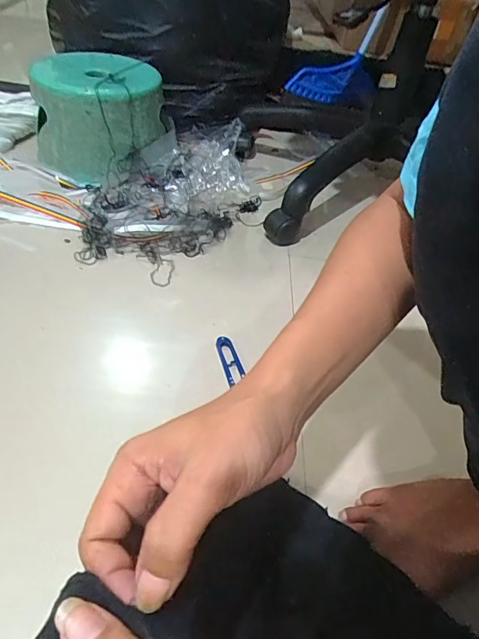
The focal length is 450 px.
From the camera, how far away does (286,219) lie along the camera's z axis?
0.77 m

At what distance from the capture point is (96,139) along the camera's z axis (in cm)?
78.2

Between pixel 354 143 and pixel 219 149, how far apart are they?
251mm

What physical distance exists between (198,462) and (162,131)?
78.1 centimetres

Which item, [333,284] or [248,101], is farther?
[248,101]

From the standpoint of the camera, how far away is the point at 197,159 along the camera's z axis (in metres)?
0.82

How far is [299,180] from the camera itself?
0.75 metres

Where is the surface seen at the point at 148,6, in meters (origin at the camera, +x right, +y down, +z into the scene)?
(-0.156, -0.538, 0.778)

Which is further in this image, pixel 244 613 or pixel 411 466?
pixel 411 466

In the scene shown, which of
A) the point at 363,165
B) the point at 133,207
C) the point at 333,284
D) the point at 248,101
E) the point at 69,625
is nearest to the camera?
the point at 69,625

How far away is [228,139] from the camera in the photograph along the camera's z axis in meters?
0.89

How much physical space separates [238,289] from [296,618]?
0.43 meters

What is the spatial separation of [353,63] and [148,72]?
0.56 m

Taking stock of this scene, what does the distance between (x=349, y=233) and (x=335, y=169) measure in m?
0.43

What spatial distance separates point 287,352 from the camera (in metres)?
0.30

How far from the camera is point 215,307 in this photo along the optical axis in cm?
65.0

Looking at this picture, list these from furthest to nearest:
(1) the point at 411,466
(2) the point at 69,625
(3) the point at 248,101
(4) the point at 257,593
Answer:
(3) the point at 248,101 > (1) the point at 411,466 > (4) the point at 257,593 > (2) the point at 69,625

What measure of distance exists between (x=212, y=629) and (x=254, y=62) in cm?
113.4

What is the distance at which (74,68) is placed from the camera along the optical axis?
2.472ft

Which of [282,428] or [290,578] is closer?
[282,428]

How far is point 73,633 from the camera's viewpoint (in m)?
0.18

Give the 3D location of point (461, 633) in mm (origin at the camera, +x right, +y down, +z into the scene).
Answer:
(173, 246, 353)

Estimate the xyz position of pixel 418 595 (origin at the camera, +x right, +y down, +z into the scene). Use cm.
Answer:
(15.0, 23.3, 38.1)
